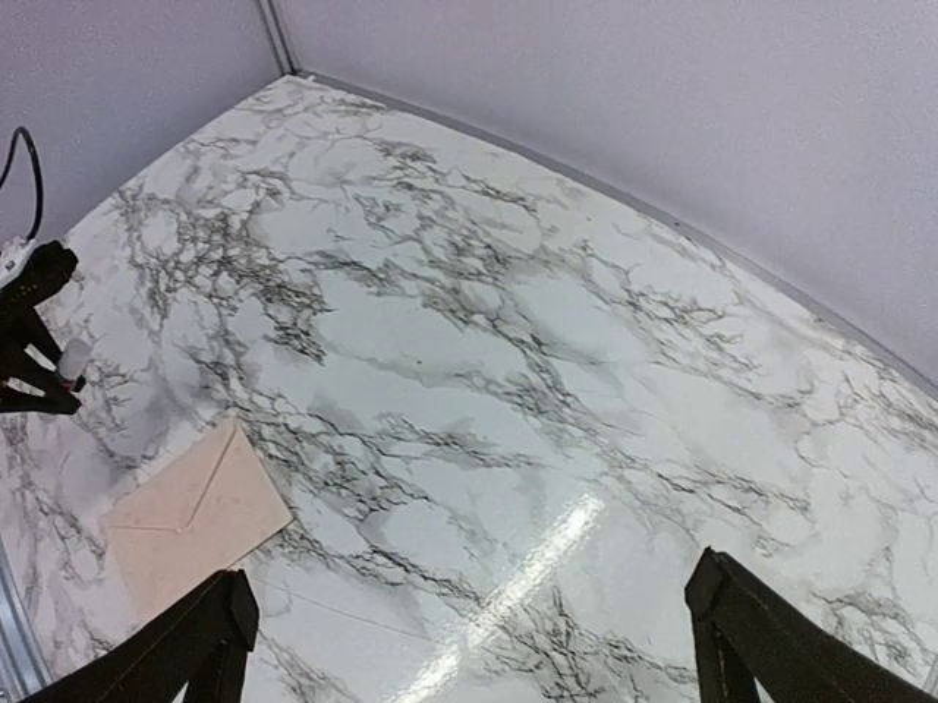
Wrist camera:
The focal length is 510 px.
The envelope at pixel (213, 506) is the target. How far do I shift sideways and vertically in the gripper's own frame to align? You'd move 7.5 inches left and 7.0 inches down.
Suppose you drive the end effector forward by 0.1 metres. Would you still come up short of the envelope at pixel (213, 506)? yes
